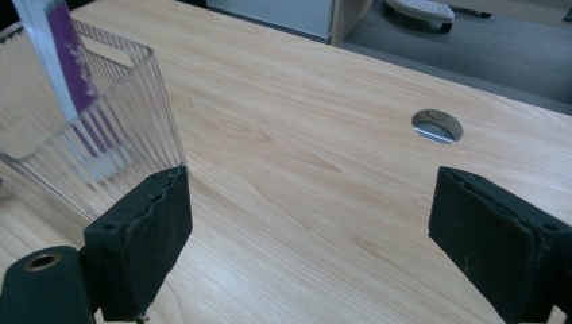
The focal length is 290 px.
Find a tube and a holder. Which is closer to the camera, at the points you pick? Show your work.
Tube: at (68, 66), depth ≈ 19.6 cm
Holder: at (88, 142), depth ≈ 15.6 cm
Comparison: 15.6 < 19.6
Answer: holder
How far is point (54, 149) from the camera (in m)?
0.14
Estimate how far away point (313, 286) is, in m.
0.20
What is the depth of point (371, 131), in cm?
29.2
